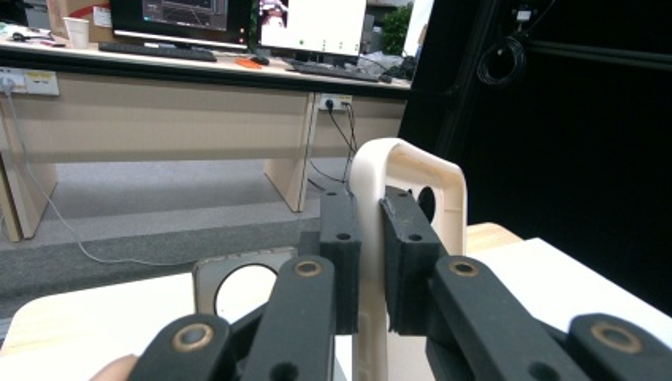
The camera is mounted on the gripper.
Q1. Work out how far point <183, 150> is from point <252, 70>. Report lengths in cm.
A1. approximately 66.7 cm

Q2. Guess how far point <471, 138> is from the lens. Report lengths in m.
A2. approximately 1.451 m

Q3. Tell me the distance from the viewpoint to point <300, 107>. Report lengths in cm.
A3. approximately 165.7 cm

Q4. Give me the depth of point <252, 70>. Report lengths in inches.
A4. approximately 42.5 in

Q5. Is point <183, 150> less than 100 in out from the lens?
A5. yes

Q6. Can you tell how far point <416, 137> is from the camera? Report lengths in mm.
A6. approximately 1541 mm

